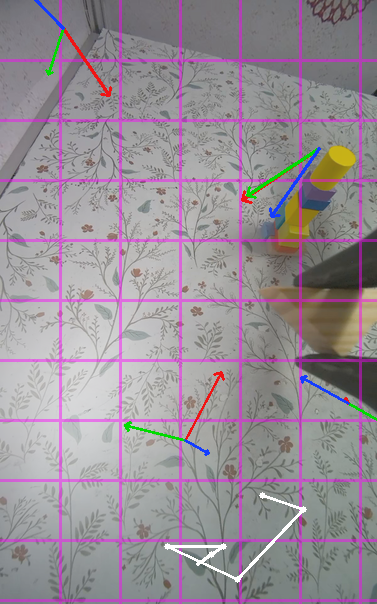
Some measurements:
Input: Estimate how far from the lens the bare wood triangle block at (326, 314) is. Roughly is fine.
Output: Roughly 86 mm.
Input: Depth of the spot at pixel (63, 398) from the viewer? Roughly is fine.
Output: 262 mm, roughly.
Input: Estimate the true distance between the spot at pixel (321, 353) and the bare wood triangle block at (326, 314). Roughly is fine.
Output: Close to 18 mm.
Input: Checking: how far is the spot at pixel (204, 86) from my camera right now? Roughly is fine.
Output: Looks like 501 mm.
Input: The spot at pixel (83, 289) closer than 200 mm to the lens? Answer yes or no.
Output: no
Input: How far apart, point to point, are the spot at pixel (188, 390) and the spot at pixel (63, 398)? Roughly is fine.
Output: About 146 mm.
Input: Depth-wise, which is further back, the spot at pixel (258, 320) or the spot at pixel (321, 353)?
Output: The spot at pixel (258, 320) is the farther one.
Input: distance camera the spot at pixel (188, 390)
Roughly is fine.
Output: Around 281 mm.
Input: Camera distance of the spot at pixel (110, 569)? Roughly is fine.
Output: The camera is 217 mm from the spot at pixel (110, 569).
